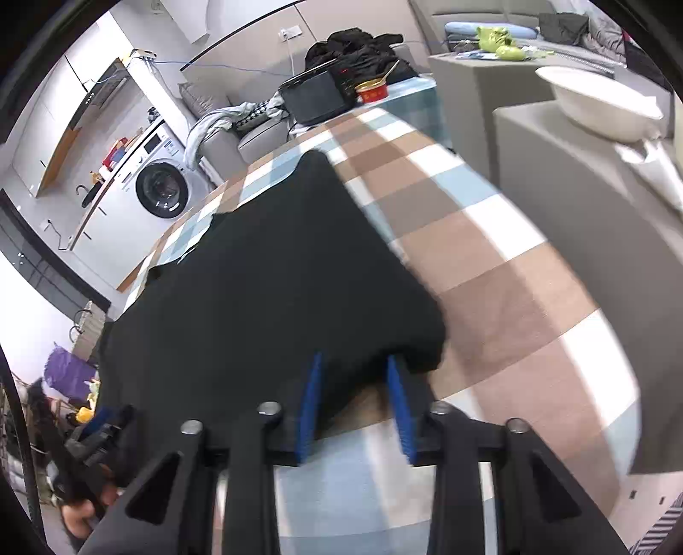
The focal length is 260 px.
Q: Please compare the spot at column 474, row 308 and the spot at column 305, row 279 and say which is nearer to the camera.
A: Looks like the spot at column 474, row 308.
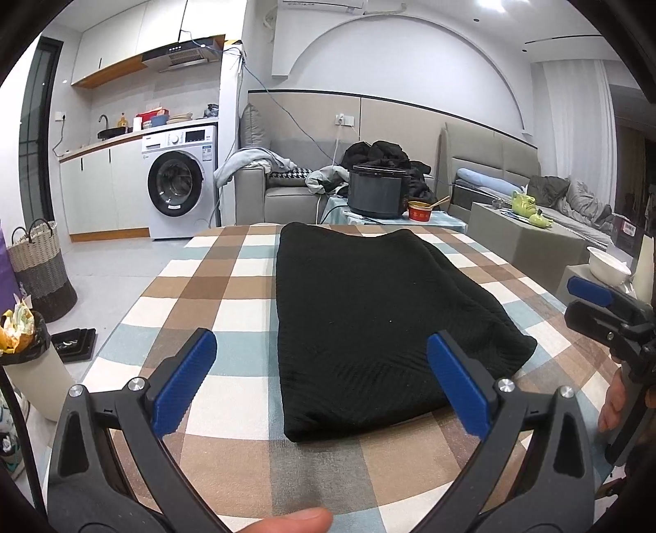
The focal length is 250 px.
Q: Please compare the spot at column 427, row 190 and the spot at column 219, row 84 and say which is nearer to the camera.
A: Looks like the spot at column 427, row 190.
